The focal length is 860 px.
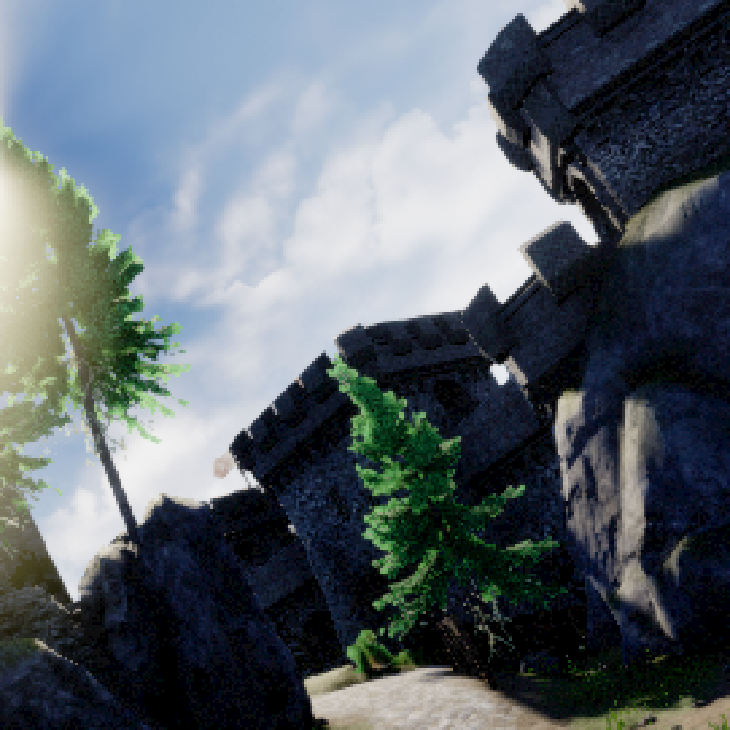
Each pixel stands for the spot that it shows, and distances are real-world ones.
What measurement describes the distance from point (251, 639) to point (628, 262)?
14576 mm

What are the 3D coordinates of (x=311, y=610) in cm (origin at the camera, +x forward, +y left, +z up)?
(5310, 320, -1538)

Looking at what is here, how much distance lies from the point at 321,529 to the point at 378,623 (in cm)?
597

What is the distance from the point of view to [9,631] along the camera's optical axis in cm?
1763

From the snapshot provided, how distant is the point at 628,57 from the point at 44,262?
57.8 feet

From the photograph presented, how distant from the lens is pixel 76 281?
20986 millimetres

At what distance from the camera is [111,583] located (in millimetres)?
18300

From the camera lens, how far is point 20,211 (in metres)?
22.9

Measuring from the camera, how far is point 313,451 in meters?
47.3

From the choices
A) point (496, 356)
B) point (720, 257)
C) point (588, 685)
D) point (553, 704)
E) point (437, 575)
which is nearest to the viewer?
point (553, 704)

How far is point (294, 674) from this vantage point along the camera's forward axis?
68.8ft

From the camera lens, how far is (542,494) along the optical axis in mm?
41322

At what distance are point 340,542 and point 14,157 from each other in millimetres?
28732

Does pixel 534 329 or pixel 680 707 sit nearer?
pixel 680 707

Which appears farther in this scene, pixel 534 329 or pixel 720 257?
pixel 534 329

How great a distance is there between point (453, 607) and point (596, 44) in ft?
80.1

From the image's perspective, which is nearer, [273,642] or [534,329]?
[273,642]

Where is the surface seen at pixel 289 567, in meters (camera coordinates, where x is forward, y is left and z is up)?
(53.19, 4.57, -12.65)

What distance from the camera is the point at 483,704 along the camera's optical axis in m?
19.6

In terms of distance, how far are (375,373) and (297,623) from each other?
19397mm

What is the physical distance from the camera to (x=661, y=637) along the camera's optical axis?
21.7m

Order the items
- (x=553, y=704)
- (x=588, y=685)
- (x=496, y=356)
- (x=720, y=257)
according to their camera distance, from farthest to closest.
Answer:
(x=496, y=356) > (x=720, y=257) > (x=588, y=685) > (x=553, y=704)

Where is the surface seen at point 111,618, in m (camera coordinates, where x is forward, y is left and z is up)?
(17.83, 5.49, -5.54)
